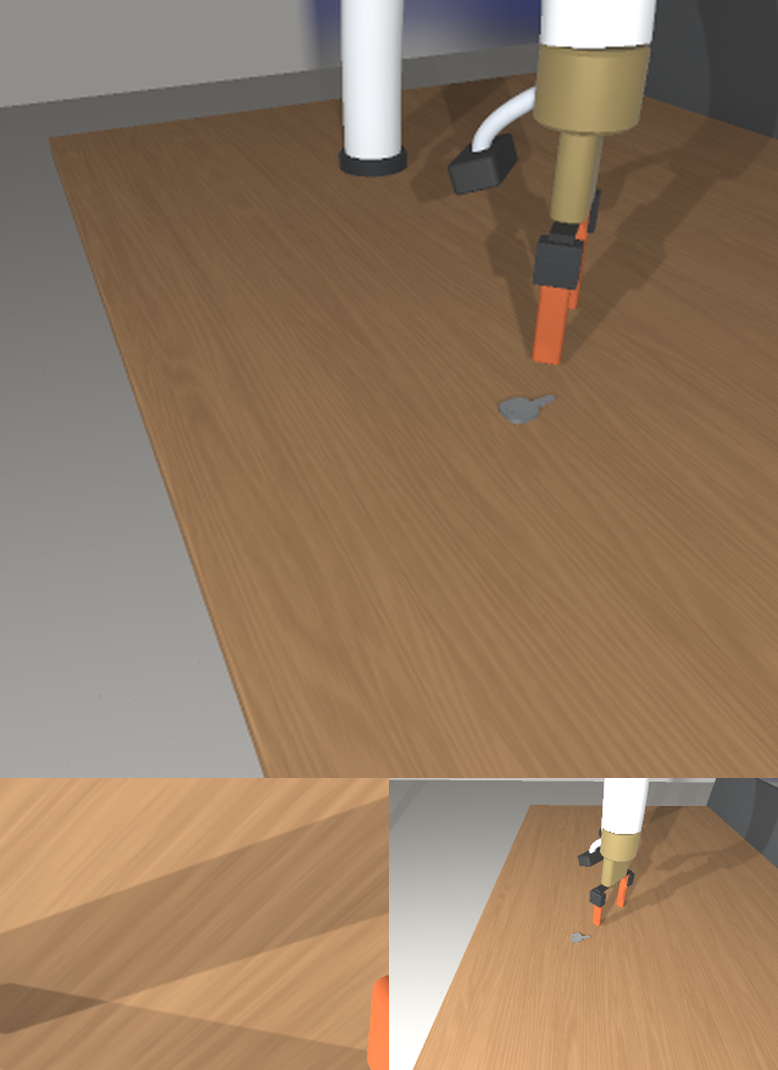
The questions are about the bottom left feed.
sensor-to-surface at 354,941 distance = 13.5 cm
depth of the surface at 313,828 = 12.7 cm
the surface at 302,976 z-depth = 13.8 cm
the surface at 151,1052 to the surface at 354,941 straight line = 4.9 cm
